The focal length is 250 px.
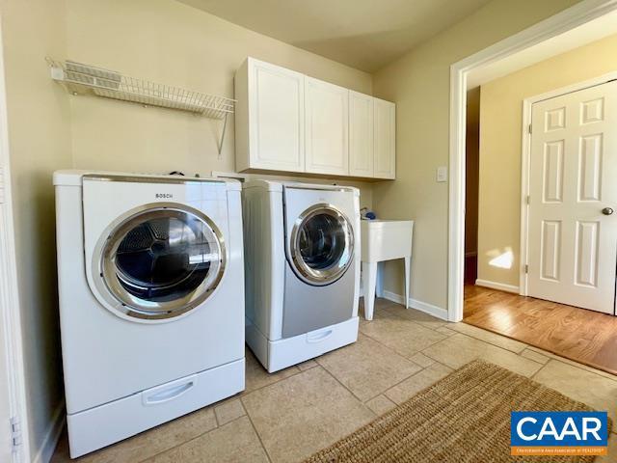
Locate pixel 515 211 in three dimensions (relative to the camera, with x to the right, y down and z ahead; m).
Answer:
(2.24, -0.21, 2.73)

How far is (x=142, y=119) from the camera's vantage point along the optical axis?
1623 millimetres

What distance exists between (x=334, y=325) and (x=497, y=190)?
8.55ft

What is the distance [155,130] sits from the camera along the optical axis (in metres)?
1.66

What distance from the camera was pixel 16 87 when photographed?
91 centimetres

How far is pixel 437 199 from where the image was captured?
2096 millimetres

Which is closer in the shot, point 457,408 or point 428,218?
point 457,408

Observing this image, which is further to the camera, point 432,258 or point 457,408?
point 432,258

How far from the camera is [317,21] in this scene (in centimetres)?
189

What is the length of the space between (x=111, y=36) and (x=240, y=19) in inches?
33.8

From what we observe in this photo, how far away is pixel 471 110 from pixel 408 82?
1.91 metres

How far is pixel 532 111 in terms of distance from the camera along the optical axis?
255 cm

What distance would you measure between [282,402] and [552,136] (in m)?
3.26

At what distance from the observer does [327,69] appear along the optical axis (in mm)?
2375

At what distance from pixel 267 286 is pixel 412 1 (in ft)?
6.93

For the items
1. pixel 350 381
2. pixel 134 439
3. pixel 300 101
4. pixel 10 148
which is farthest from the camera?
pixel 300 101

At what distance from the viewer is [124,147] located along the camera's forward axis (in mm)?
1578

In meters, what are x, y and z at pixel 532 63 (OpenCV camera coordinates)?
(2.22, -1.67, 2.50)

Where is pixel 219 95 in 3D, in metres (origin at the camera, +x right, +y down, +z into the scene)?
(-0.66, -1.00, 1.86)

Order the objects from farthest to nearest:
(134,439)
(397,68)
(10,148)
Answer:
1. (397,68)
2. (134,439)
3. (10,148)

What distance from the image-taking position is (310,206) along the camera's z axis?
142 cm

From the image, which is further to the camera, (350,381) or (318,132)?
(318,132)

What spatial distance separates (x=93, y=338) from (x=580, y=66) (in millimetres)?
3938
